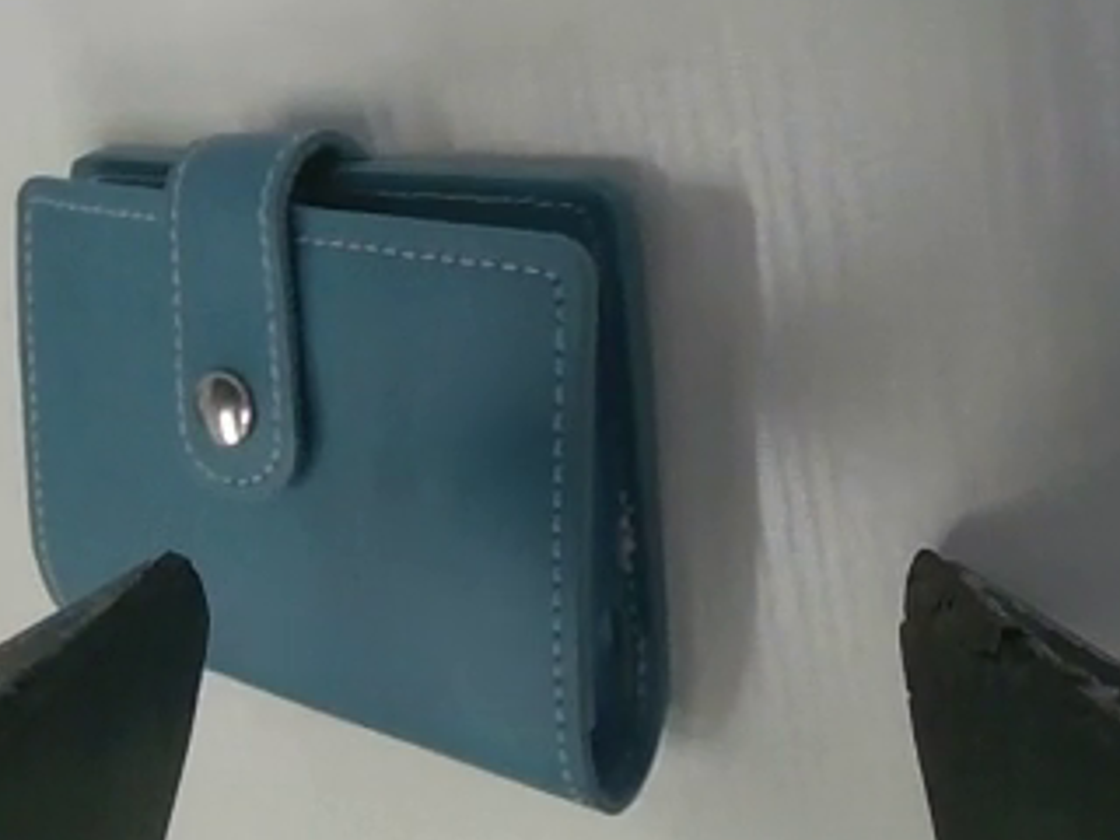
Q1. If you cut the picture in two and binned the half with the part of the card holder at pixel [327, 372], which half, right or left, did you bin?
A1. left

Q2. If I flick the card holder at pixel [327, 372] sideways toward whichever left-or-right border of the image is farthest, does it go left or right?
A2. right

